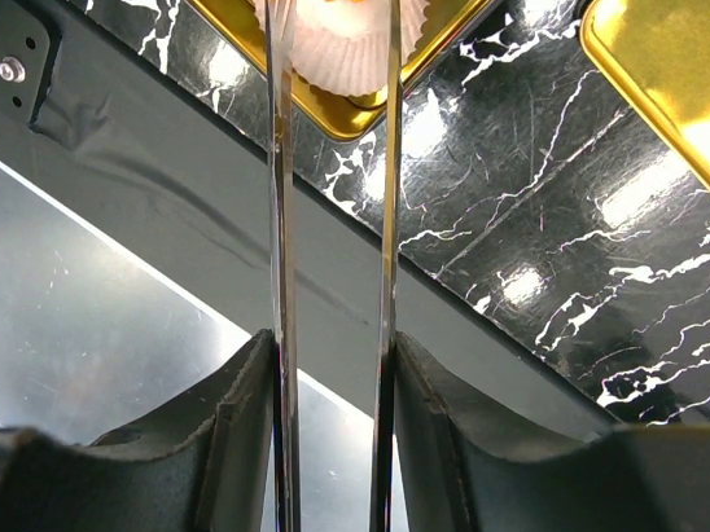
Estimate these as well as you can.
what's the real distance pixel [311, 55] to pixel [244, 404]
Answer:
I'd say 0.175 m.
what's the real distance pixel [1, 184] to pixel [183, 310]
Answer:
I'd say 0.149 m.
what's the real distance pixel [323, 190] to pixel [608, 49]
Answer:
I'd say 0.152 m.
